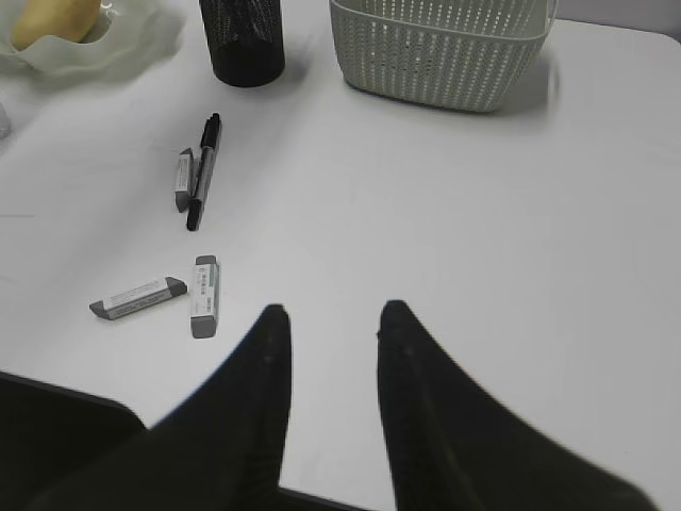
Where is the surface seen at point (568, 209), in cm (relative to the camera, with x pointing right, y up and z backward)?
(18.3, 2.2, -42.5)

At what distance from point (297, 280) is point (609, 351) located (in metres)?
0.216

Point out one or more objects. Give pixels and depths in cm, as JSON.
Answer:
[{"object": "loose pen", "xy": [204, 170], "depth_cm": 43.6}, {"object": "mango", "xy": [53, 16], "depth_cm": 50.6}, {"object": "plate", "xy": [96, 48], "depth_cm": 51.1}]

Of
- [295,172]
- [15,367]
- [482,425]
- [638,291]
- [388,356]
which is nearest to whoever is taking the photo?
[482,425]

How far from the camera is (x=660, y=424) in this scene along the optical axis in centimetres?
32.0

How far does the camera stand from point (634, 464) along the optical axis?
1.002 feet

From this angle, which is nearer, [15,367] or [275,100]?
[15,367]

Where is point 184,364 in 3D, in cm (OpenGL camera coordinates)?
(-10.2, -8.3, -33.9)

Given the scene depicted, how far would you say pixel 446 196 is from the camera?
43.1 centimetres

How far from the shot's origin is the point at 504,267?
388 millimetres

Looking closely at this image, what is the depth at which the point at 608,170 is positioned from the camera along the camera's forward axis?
1.482 ft

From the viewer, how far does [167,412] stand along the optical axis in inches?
12.62

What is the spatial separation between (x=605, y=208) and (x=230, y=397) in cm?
41.8

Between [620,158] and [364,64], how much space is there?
0.795 feet

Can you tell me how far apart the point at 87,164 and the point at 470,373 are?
35.1cm

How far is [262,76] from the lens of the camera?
1.681 ft

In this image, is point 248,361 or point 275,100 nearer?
point 248,361

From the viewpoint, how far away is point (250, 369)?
0.288 ft
